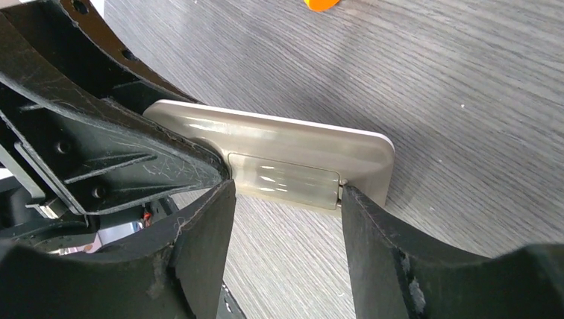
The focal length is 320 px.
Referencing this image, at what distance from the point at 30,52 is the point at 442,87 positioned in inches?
7.09

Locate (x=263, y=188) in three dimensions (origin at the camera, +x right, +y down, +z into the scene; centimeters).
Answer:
(-0.9, 1.5, 16.5)

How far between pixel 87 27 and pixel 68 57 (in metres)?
0.019

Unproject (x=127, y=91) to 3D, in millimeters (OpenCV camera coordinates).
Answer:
(-87, -38, 182)

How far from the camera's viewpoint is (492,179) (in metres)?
0.128

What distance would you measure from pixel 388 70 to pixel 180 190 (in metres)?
0.123

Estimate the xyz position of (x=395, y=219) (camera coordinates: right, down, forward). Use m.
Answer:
(0.035, 0.019, 0.099)

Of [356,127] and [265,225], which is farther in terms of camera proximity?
[265,225]

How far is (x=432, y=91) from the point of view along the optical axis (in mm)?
141

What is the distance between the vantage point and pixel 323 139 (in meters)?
0.146

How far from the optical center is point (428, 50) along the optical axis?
0.457ft

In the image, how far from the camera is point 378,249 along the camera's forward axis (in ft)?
0.269

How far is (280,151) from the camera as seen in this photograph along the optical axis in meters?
0.155

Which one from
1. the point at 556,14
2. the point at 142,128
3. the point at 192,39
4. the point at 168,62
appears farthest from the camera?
the point at 168,62

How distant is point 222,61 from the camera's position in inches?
10.36

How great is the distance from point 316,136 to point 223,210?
5.3cm

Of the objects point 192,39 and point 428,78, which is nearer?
point 428,78

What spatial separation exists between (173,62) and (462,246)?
30.3 cm

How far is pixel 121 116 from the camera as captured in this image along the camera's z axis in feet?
0.500

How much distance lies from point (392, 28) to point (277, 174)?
8.9cm

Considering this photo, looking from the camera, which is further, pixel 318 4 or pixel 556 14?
pixel 318 4

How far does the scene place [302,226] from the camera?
219 millimetres

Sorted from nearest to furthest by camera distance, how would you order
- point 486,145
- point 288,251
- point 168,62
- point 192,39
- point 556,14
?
point 556,14 → point 486,145 → point 288,251 → point 192,39 → point 168,62
